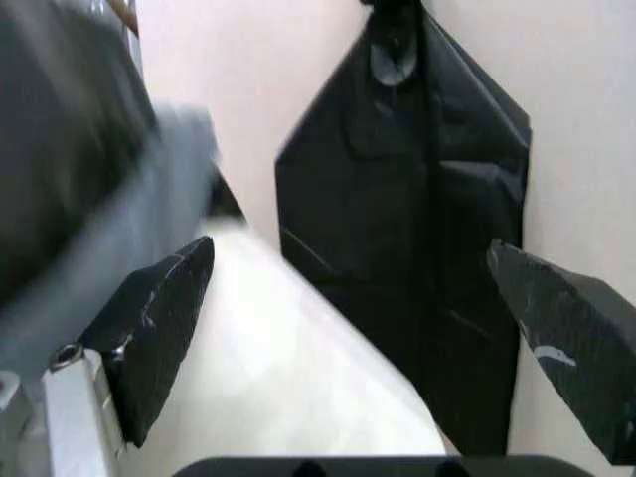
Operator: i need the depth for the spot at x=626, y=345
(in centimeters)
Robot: Approximately 6.8 cm.
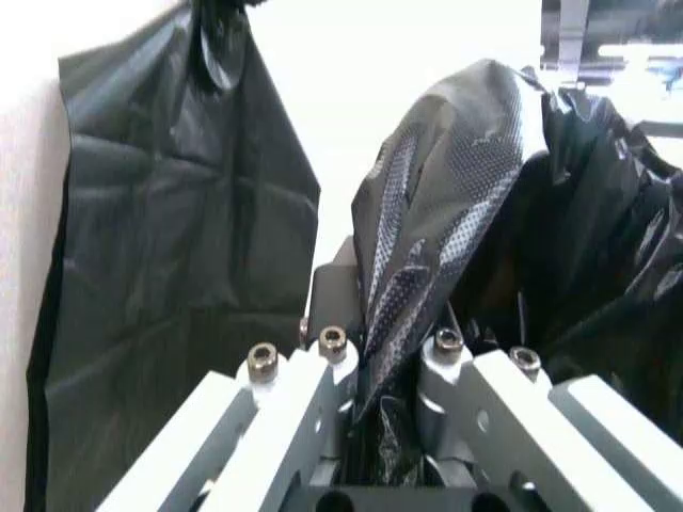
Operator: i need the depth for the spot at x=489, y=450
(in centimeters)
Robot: Approximately 7.7 cm.
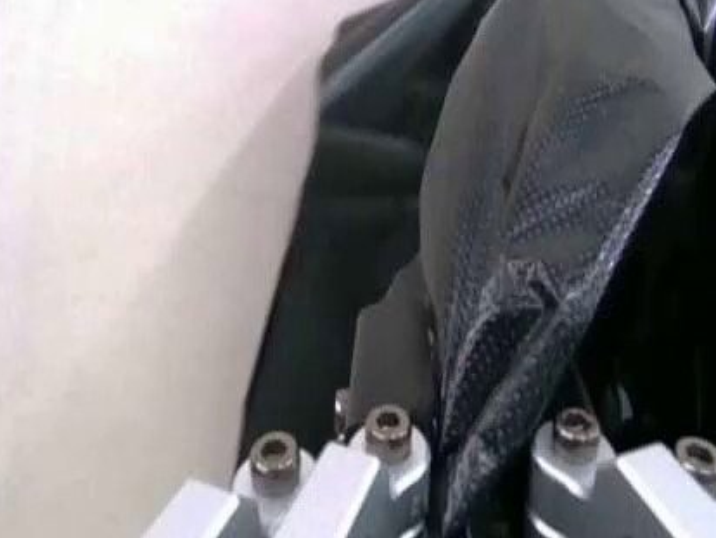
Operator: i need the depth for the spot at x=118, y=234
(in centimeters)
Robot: Approximately 30.4 cm.
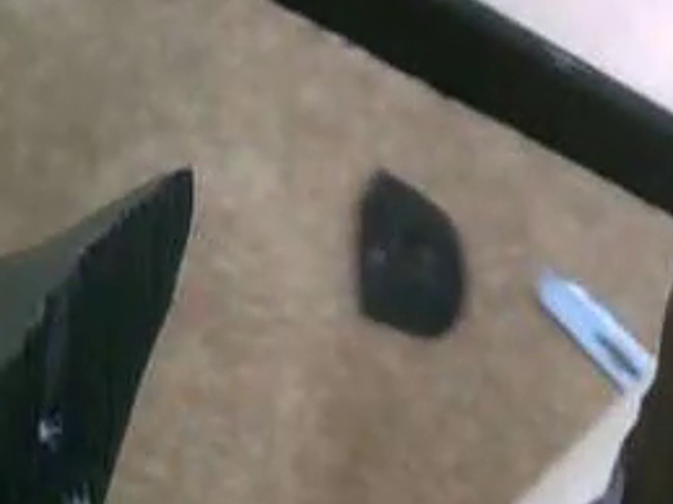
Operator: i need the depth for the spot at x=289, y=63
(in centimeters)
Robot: Approximately 42.3 cm.
